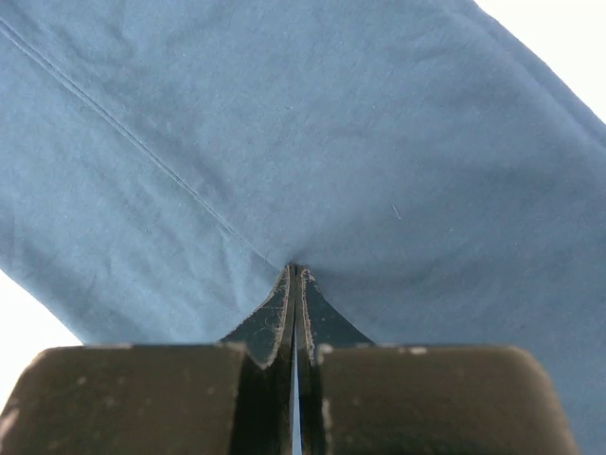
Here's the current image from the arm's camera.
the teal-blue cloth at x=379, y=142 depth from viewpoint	14 cm
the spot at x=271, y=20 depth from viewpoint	14 cm
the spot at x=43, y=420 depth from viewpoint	3 cm
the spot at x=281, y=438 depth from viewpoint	7 cm
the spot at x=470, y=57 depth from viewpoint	13 cm
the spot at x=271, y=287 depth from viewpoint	16 cm
